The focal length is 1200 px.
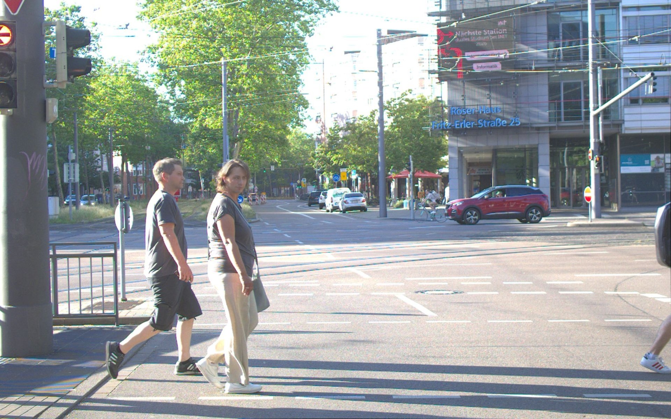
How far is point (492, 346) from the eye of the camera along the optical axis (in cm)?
1194

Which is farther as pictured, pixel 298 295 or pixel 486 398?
pixel 298 295

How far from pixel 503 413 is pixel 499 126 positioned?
58.8 m

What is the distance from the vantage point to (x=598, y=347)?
1184cm

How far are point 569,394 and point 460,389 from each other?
834 millimetres

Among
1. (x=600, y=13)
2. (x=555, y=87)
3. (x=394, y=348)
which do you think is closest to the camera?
(x=394, y=348)

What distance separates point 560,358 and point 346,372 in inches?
84.2

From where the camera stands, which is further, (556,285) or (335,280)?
(335,280)

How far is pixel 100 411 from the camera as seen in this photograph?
8.46 meters

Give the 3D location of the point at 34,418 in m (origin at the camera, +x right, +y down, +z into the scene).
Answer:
(-2.03, 1.44, 8.14)

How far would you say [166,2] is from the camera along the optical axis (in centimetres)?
7549

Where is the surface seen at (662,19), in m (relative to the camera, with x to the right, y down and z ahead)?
(17.50, -9.82, 63.67)

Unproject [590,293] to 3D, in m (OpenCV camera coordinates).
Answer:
(3.86, 1.31, 17.99)

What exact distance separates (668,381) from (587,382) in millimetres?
659

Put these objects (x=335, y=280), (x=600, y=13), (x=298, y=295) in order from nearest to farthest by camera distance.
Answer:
(x=298, y=295) → (x=335, y=280) → (x=600, y=13)

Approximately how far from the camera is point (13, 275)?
1362cm

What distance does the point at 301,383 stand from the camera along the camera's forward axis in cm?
967

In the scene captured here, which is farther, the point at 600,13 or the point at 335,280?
the point at 600,13

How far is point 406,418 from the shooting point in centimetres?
813

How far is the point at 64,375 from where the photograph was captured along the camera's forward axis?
10.3 metres

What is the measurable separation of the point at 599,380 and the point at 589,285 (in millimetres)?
9801

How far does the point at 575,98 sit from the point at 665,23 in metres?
6.31

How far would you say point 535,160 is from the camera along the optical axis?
2834 inches
